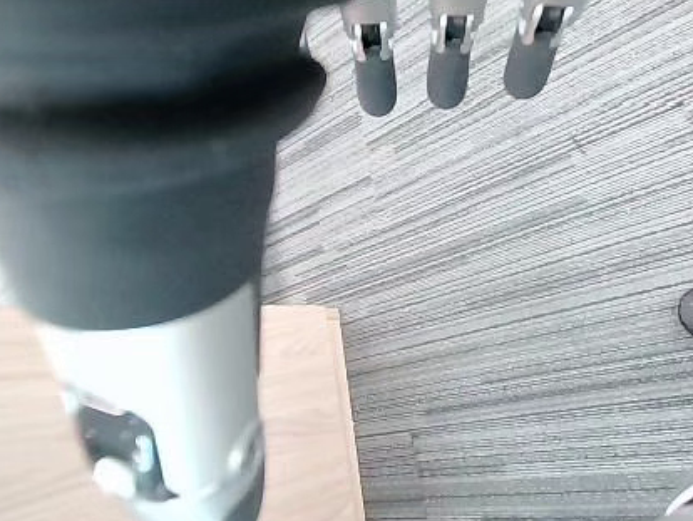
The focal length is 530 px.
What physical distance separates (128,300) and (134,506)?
0.054m

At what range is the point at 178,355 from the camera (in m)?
0.082

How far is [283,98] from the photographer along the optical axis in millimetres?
67

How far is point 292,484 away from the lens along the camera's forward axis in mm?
693

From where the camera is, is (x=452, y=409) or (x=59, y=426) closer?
(x=59, y=426)

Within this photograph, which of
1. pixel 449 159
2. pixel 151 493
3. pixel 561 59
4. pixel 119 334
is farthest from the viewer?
pixel 449 159

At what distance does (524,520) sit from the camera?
0.637 m

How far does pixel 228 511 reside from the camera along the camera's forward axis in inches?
4.66

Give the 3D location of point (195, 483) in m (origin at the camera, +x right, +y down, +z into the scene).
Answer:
(-0.029, 0.043, 0.104)

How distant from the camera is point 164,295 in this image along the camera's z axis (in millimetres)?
74

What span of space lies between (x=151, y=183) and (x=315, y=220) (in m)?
0.857

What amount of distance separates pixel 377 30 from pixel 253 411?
0.111m

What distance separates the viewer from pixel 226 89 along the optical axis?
0.203 ft

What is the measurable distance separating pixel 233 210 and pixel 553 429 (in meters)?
0.642

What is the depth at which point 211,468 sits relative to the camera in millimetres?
103

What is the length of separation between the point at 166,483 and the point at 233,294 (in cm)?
4.4

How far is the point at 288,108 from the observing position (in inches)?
2.68

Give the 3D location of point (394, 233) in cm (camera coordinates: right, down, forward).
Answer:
(7.3, -4.1, 79.9)

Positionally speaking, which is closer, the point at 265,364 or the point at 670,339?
the point at 670,339

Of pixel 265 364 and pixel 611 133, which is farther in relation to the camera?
pixel 265 364

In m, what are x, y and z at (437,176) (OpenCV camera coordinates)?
(0.132, -0.121, 0.759)

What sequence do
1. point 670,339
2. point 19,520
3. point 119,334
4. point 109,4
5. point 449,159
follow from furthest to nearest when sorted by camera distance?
point 449,159 → point 670,339 → point 19,520 → point 119,334 → point 109,4

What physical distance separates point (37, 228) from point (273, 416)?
0.672 metres
